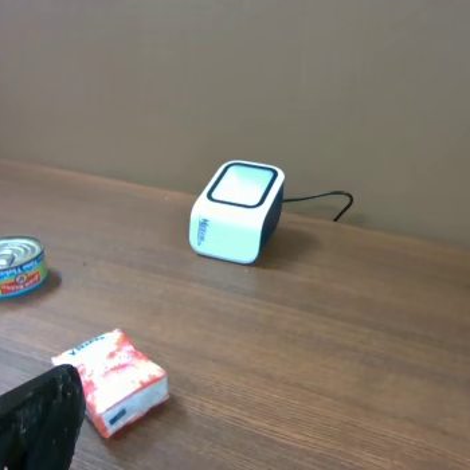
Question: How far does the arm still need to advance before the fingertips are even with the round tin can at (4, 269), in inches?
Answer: 11.1 inches forward.

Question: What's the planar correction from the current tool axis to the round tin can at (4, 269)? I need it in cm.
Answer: You'd move 27.5 centimetres to the left and 13.5 centimetres down.

